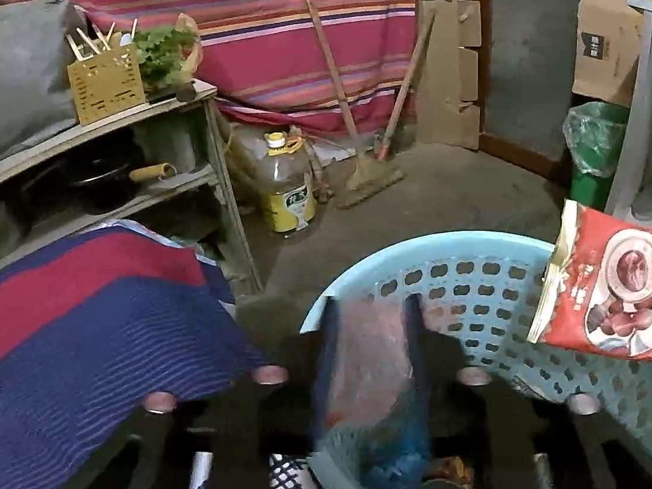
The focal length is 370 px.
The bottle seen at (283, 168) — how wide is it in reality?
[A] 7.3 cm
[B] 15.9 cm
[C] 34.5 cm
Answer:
B
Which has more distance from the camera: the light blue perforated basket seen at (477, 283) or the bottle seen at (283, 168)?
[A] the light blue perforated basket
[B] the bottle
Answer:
B
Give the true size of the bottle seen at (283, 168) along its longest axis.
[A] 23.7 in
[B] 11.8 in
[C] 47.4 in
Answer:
B
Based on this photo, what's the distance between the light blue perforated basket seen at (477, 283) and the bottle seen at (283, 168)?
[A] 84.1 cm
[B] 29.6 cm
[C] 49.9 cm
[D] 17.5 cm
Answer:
A
